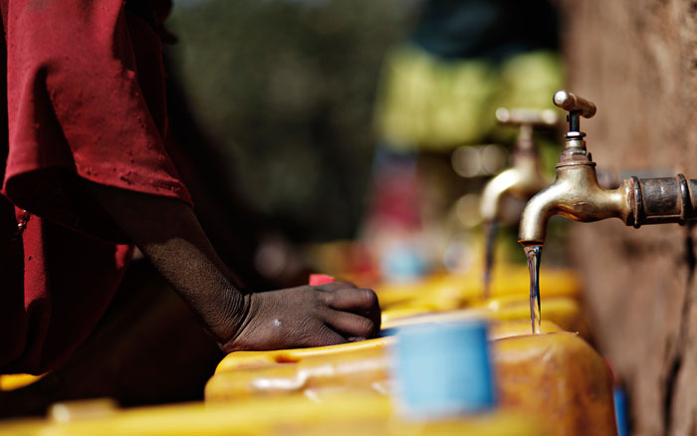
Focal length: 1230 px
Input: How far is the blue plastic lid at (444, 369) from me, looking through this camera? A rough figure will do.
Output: 71 cm.
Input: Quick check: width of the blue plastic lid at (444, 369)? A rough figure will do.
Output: 6 cm.
